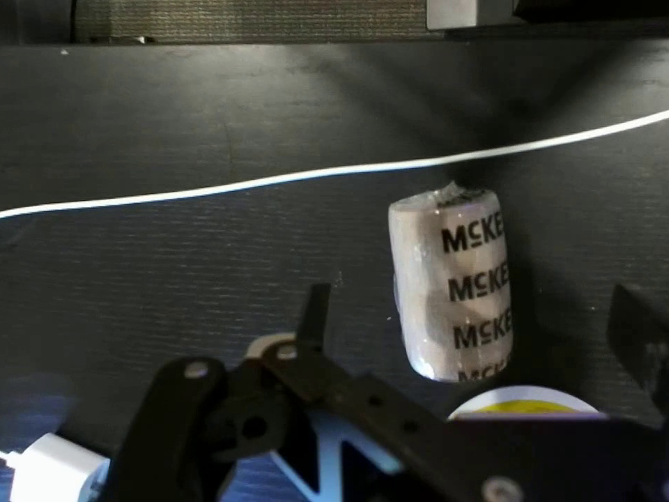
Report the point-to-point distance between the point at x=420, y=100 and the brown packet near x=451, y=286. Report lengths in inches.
3.7
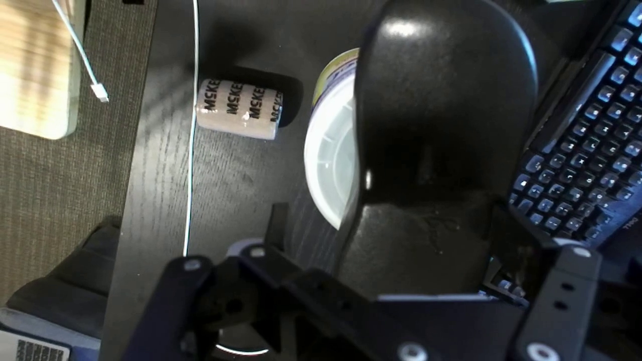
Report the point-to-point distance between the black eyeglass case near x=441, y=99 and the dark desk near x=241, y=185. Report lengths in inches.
13.0
